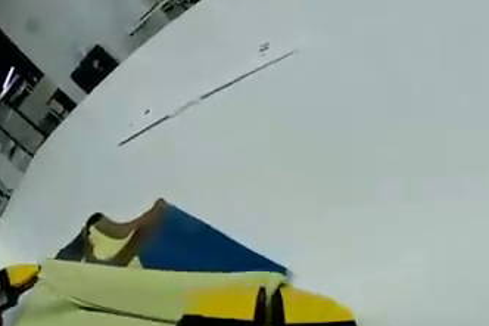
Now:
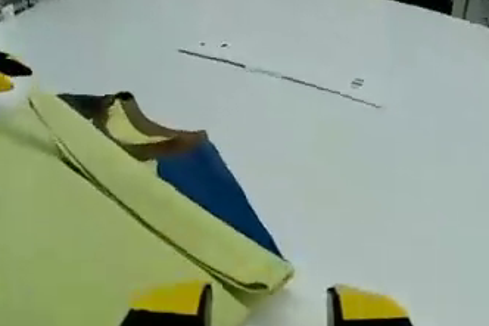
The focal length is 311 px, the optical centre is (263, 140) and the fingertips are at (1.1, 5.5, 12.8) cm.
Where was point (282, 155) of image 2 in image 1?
[232, 168]
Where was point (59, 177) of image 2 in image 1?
[82, 323]
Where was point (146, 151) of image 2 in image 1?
[127, 252]
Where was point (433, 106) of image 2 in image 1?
[343, 10]
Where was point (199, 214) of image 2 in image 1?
[188, 279]
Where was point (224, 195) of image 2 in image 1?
[202, 245]
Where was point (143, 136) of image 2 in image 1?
[121, 241]
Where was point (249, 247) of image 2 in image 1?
[238, 280]
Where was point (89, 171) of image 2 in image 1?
[96, 304]
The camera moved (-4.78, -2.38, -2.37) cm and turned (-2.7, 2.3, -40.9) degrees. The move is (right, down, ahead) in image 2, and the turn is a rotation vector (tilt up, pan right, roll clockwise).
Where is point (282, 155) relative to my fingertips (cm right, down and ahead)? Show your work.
Match in image 1: (232, 168)
Lens distortion: small
With the camera's turn undone = (232, 168) rotated by (2.7, -2.3, 40.9) degrees = (215, 123)
Shift in x = 215 - 282 = -67 px
Pixels from centre = 215 - 263 = -48 px
Depth = (focal length * move right - pixels from centre * move ahead) / shift = (311 * (-4.78) - (-48) * (-2.37)) / (-67) = (-1486.58 - 113.76) / (-67) = -1600.34 / (-67) = 23.9 cm
Right of the camera = (x - centre x) * depth / focal length = (282 - 263) * 23.9 / 311 = 1.5 cm
Down from the camera = (y - centre y) * depth / focal length = (155 - 140) * 23.9 / 311 = 1.2 cm
Offset = (right, down, depth) - fingertips = (1.5, 1.2, 23.9) - (1.1, 5.5, 12.8) = (0.4, -4.3, 11.1) cm
Would the fingertips close on that exact spot? no
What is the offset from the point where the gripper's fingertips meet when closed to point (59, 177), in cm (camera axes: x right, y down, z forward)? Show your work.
Match in image 1: (82, 323)
Lens distortion: too large to triangulate
Depth ~ 20.8 cm
Right of the camera ~ -16.3 cm
Down from the camera ~ 3.0 cm
Offset = (right, down, depth) - fingertips = (-16.3, 3.0, 20.8) - (1.1, 5.5, 12.8) = (-17.4, -2.5, 8.0) cm
Would the fingertips close on that exact spot? no
